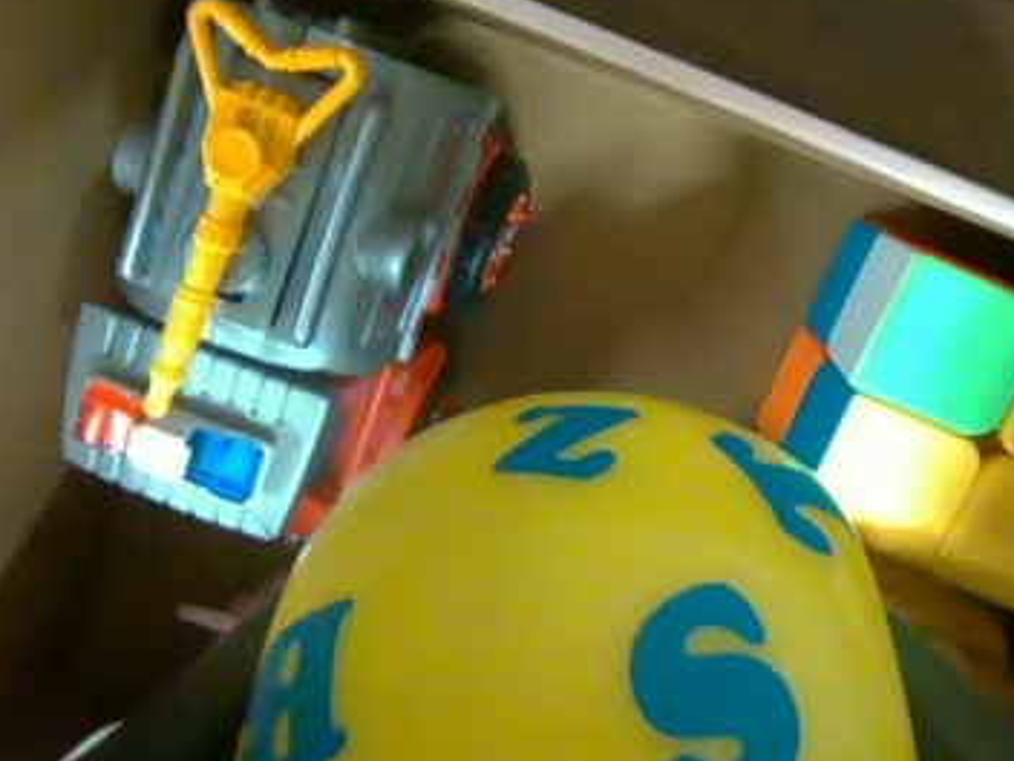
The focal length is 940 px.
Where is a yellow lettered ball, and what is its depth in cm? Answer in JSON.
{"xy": [577, 612], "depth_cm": 5.8}
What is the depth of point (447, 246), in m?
0.153
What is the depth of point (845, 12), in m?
0.192
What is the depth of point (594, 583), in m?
0.059
